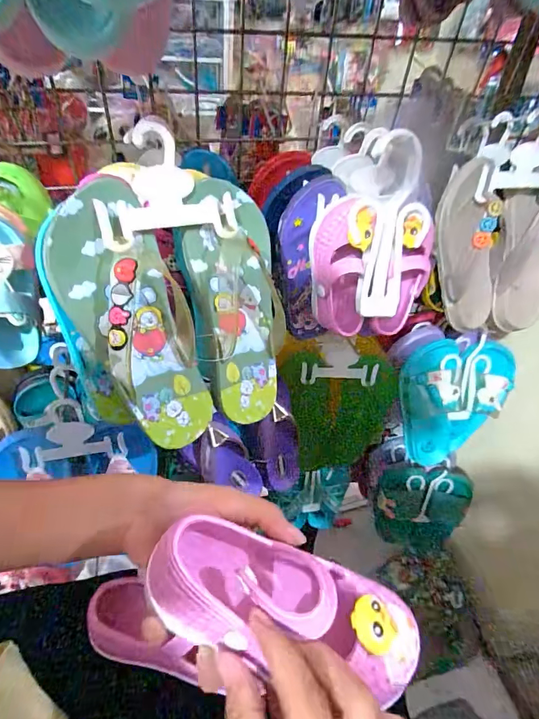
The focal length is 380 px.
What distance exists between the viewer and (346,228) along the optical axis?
349 mm

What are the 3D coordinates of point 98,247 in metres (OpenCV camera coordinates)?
(-0.126, -0.083, 0.274)

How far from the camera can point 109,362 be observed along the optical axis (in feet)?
0.939

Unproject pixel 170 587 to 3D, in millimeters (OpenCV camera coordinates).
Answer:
(-51, 115, 196)

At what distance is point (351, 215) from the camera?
344mm

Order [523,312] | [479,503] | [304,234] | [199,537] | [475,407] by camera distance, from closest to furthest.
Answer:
1. [199,537]
2. [304,234]
3. [523,312]
4. [475,407]
5. [479,503]

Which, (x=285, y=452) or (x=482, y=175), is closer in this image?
(x=482, y=175)

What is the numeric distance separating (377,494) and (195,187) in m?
0.694

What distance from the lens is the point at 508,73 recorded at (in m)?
0.487

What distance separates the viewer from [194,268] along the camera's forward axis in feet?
1.053

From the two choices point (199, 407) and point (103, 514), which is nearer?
point (103, 514)

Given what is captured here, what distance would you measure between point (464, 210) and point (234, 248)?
0.895 ft

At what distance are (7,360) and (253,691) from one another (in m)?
0.321

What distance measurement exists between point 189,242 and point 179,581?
0.795 feet

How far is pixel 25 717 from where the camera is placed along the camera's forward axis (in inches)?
10.20

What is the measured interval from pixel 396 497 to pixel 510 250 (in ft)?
1.648

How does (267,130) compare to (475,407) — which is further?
(475,407)

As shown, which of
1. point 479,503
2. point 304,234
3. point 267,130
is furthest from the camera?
point 479,503

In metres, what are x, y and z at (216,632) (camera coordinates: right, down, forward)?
(-0.027, 0.137, 0.196)

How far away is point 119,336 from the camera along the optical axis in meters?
0.266

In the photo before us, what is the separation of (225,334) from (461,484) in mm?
641

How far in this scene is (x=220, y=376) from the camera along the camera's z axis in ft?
1.102

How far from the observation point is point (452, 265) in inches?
18.44
